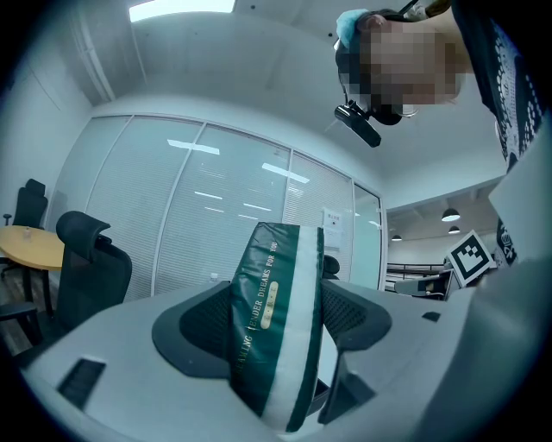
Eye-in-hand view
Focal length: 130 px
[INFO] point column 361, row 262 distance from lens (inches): 65.5
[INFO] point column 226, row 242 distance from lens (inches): 43.7
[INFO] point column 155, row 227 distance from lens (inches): 36.1
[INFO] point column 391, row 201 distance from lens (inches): 79.4
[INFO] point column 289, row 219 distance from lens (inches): 53.2
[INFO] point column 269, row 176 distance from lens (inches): 53.7
